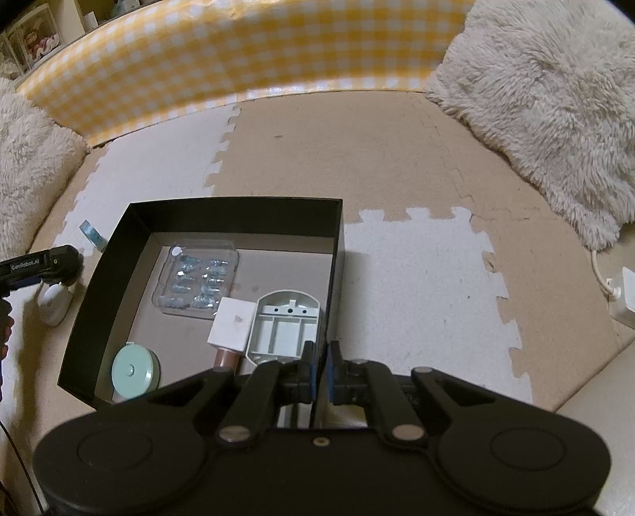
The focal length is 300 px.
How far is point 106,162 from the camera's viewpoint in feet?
1.32

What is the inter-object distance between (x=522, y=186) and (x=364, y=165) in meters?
0.20

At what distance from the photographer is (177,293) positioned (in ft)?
0.82

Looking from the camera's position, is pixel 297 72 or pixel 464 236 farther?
pixel 297 72

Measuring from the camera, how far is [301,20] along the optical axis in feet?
0.98

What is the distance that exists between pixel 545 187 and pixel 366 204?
22.5cm

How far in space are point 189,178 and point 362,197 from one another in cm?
22.2

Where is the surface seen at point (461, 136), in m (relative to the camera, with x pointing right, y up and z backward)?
(0.188, 0.190, -0.343)

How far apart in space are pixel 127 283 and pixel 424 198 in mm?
306

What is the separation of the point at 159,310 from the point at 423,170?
1.029 ft

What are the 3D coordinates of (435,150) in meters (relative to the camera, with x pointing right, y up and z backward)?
(0.140, 0.156, -0.329)

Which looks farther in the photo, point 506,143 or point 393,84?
point 393,84

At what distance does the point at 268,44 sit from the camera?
1.098ft

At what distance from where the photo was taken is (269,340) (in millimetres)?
205

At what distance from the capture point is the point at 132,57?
0.964 feet

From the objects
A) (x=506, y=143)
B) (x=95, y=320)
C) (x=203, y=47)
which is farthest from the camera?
(x=203, y=47)

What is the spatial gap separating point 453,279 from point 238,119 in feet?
1.25

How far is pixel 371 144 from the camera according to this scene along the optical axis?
340 millimetres

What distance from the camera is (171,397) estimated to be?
0.204 feet

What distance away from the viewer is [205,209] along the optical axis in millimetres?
225

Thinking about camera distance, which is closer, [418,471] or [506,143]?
[418,471]

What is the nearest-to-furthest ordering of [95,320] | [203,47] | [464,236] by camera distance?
[95,320]
[464,236]
[203,47]

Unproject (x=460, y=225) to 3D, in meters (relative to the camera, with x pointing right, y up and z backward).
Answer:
(0.135, 0.049, -0.268)
